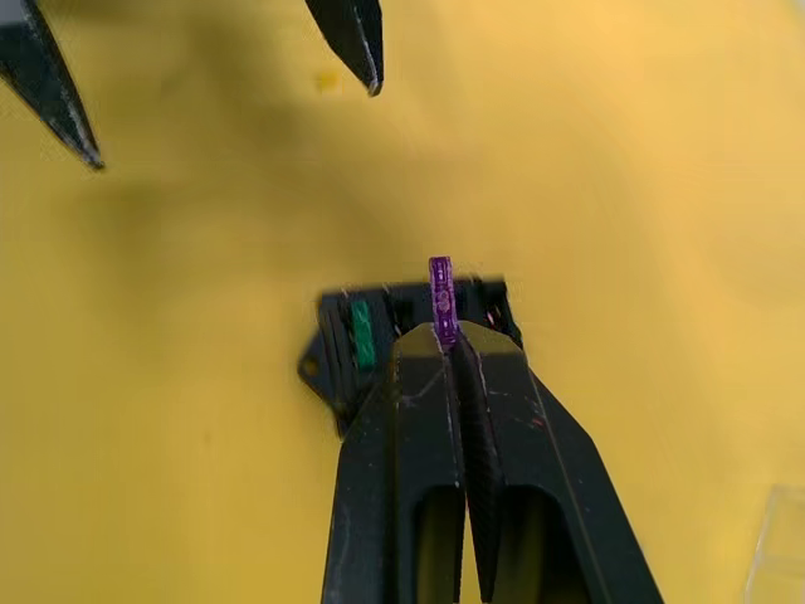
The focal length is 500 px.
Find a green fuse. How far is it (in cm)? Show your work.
Pixel: (361, 321)
Edge pixels: (358, 301), (367, 369)
Span in the image = sqrt((367 - 358)**2 + (369 - 301)**2) = 69 px
Real span ~ 2.2 cm
Distance = focal length * real span / span in the image = 500 * 2.2 / 69 = 15.9 cm
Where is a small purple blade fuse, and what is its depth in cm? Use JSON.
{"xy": [445, 320], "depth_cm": 9.6}
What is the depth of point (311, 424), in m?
0.17
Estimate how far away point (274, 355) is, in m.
0.17
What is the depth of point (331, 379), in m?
0.16
